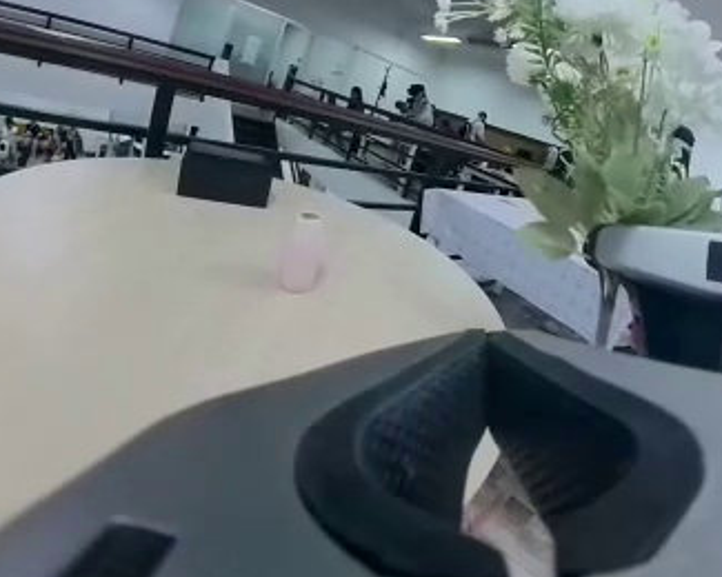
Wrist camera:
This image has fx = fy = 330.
Measured from the camera, point (225,340) is 44.7 cm away.
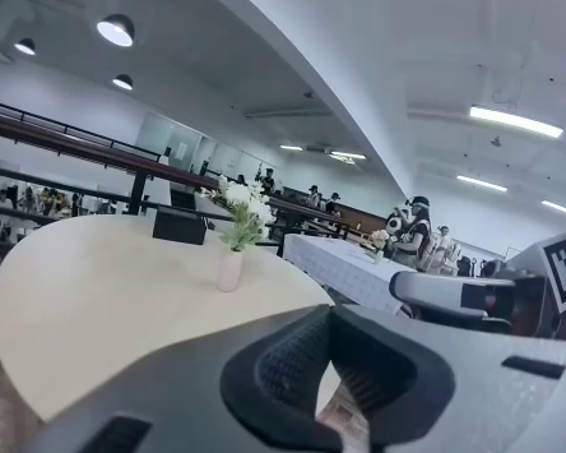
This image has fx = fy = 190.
Measured from the camera, point (384,41) is 163.7 cm away.
